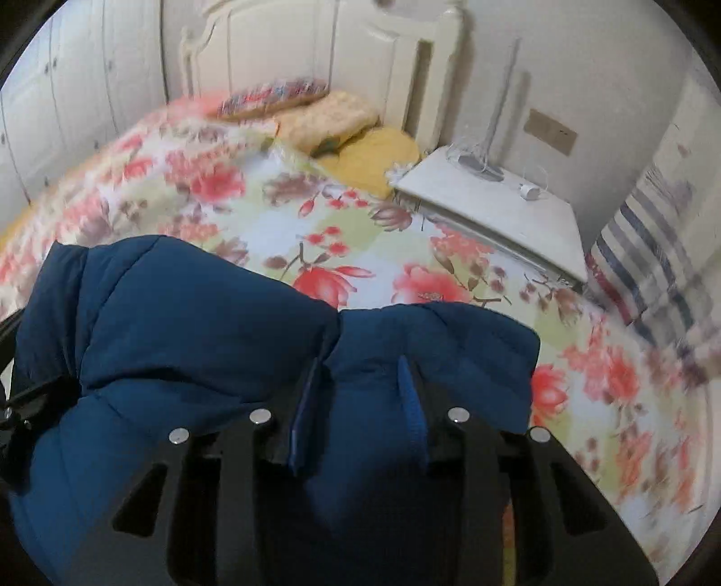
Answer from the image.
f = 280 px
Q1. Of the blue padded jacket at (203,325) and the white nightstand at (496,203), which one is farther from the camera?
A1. The white nightstand.

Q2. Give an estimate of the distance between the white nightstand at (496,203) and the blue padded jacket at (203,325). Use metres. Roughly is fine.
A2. Approx. 0.69 m.

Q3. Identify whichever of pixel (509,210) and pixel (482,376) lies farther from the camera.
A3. Pixel (509,210).

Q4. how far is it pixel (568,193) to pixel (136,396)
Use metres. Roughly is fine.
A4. Approx. 1.06 m.

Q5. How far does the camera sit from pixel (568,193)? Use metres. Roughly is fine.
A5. Approx. 0.68 m.

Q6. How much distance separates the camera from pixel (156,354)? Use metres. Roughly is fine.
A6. Approx. 0.09 m.

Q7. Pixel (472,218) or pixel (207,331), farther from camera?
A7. Pixel (472,218).

